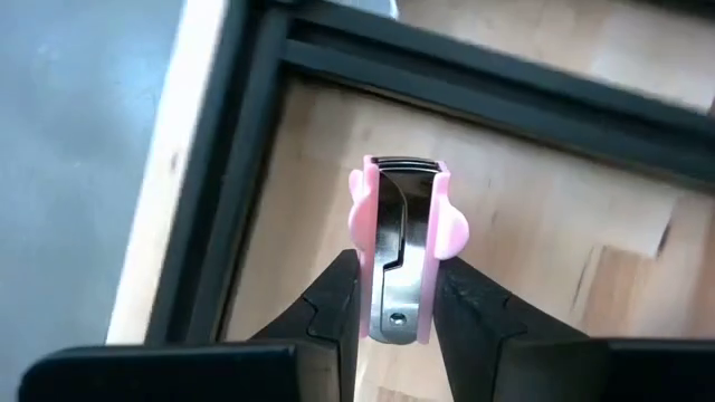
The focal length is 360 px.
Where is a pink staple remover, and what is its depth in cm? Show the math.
Pixel: (408, 227)
Edge pixels: (408, 158), (408, 343)
Apparent size = 343 − 158 = 185 px
Actual size ≈ 5.1 cm
Distance from the camera = focal length × actual size ÷ apparent size = 360 × 5.1 ÷ 185 = 9.9 cm
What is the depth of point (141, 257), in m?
0.127
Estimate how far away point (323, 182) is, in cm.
12.8
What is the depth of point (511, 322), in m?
0.064
